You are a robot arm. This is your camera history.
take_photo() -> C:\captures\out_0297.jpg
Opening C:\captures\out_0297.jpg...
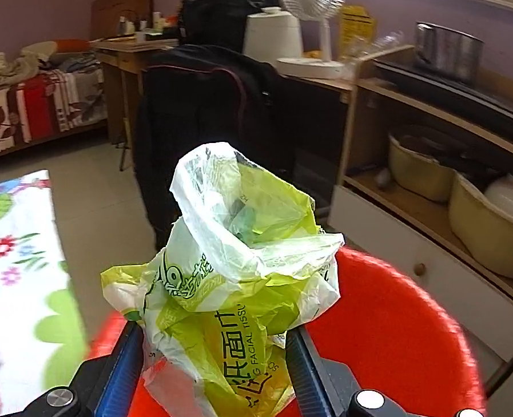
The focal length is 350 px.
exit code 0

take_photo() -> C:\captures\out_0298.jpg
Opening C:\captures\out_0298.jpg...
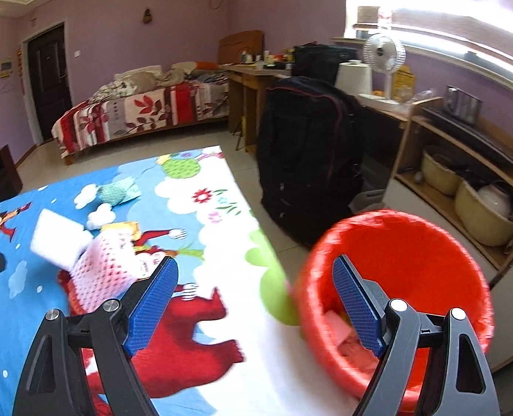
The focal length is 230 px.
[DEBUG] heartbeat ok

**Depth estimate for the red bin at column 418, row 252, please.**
286 mm

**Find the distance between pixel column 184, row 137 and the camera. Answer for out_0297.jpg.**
849 mm

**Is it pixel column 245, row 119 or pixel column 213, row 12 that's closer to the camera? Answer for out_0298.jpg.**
Pixel column 245, row 119

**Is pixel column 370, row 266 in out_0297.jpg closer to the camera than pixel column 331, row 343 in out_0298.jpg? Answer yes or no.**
No

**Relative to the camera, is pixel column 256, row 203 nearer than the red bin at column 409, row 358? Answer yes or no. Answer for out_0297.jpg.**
Yes

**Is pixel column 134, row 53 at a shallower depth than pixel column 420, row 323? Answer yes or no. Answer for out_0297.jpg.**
No

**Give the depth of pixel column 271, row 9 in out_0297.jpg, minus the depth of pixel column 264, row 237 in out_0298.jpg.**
525 mm

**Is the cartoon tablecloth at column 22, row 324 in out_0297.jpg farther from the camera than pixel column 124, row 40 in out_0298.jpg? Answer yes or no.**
No

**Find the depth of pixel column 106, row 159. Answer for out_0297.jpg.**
1980 mm

